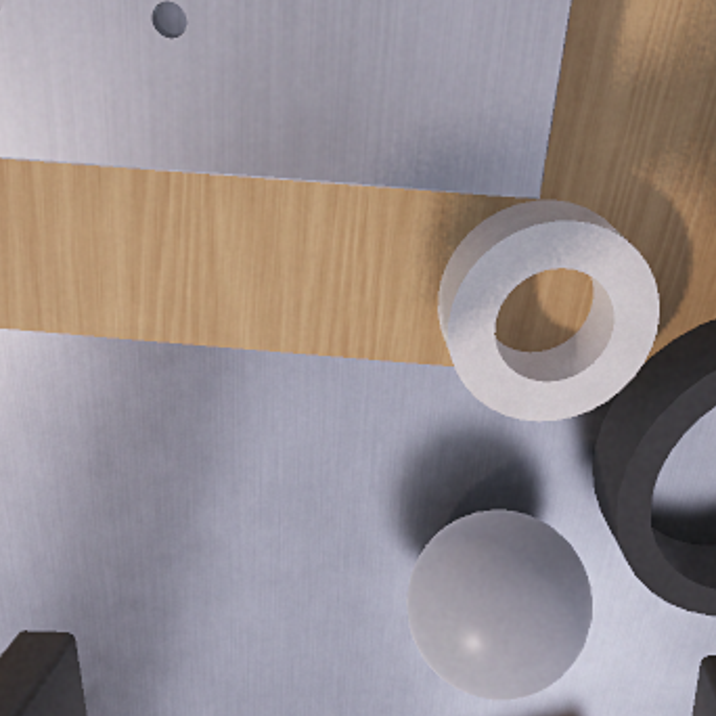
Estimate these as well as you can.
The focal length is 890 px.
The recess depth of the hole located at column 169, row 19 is 0.7 centimetres.
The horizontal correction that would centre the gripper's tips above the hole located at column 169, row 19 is 10.3 centimetres.
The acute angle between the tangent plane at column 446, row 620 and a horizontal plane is 51°.
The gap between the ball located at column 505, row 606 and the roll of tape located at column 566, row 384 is 3.1 centimetres.
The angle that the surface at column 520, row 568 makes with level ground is 61°.
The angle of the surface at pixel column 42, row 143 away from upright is 90°.
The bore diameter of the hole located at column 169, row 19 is 0.7 centimetres.
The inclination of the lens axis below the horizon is 65°.
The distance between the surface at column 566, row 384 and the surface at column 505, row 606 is 6.2 centimetres.
